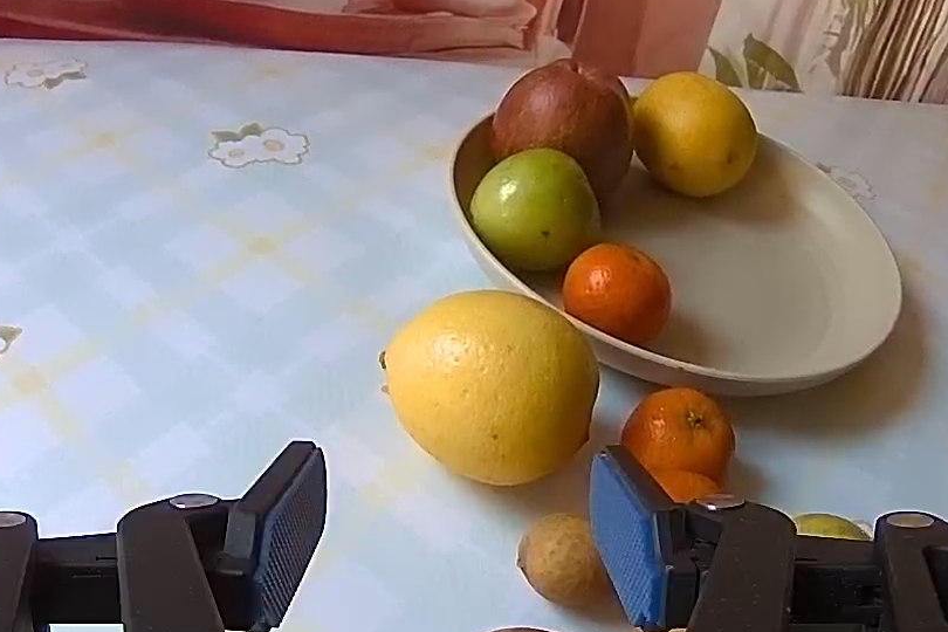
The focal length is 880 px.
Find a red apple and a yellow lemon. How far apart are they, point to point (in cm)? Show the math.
Red apple: at (564, 105), depth: about 34.5 cm
Yellow lemon: at (493, 380), depth: about 23.0 cm
Difference in the image plane: about 9.8 cm
Depth difference = 34.5 - 23.0 = 11.5 cm
Total distance = sqrt(difference in the image plane^2 + depth difference^2) = sqrt(9.8^2 + 11.5^2) = 15.1 cm
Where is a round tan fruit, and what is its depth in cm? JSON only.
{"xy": [558, 555], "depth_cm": 21.7}
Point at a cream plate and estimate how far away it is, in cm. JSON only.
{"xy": [785, 280], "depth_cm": 36.3}
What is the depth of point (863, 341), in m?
0.314
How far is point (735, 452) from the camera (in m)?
0.285
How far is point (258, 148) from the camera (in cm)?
38.9
